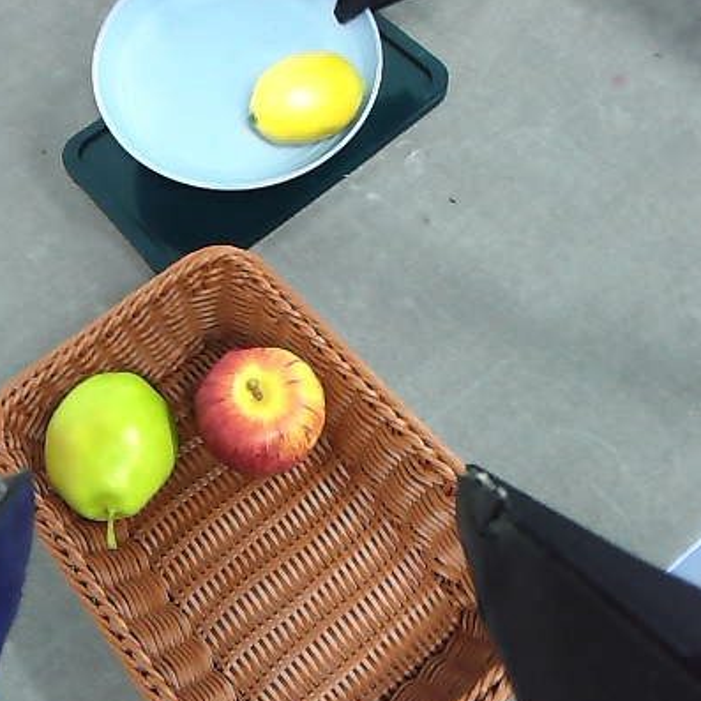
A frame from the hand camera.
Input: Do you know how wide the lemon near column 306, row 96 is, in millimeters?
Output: 80mm or so.
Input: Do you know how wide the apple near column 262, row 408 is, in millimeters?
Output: 72mm or so.
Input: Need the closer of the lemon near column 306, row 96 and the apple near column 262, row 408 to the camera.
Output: Looks like the apple.
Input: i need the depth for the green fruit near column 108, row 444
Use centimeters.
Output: Around 43.4cm.
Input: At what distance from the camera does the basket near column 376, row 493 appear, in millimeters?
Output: 475mm, roughly.
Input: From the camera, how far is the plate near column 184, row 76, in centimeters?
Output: Its depth is about 61.9cm.
